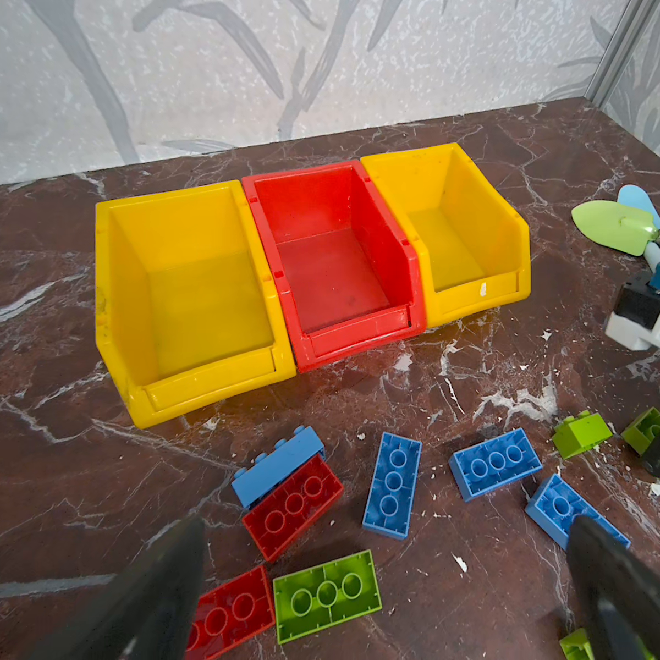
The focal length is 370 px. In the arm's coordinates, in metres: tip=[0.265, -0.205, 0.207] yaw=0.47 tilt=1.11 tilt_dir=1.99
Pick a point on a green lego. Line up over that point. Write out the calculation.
Green lego: at (327, 594)
Going straight down, the gripper lands at: (351, 592)
Error right in the picture: about -0.015 m
Error up in the picture: about -0.001 m
Picture right, in the arm's axes = (cos(yaw), sin(yaw)) = (cos(0.47), sin(0.47)) = (0.892, 0.453)
Picture up, in the arm's axes = (-sin(yaw), cos(yaw)) = (-0.453, 0.892)
Move = error right * picture right + error up * picture up = -0.015 * (0.892, 0.453) + (-0.001) * (-0.453, 0.892) = (-0.013, -0.008) m
Target = tip + move = (0.265, -0.205) + (-0.013, -0.008) = (0.252, -0.213) m
Length of the move = sqrt((-0.013)^2 + (-0.008)^2) = 0.015 m
Lined up before moving (within 0.02 m)? 0.015 < 0.02, so yes
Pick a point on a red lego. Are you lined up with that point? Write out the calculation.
Red lego: at (294, 506)
Going straight down, the gripper lands at: (351, 592)
Error right in the picture: about -0.043 m
Error up in the picture: about 0.048 m
Picture right, in the arm's axes = (cos(yaw), sin(yaw)) = (cos(0.47), sin(0.47)) = (0.892, 0.453)
Picture up, in the arm's axes = (-sin(yaw), cos(yaw)) = (-0.453, 0.892)
Move = error right * picture right + error up * picture up = -0.043 * (0.892, 0.453) + 0.048 * (-0.453, 0.892) = (-0.060, 0.023) m
Target = tip + move = (0.265, -0.205) + (-0.060, 0.023) = (0.205, -0.182) m
Length of the move = sqrt((-0.060)^2 + 0.023^2) = 0.064 m
Lined up (within 0.02 m)? 0.064 >= 0.02, so no
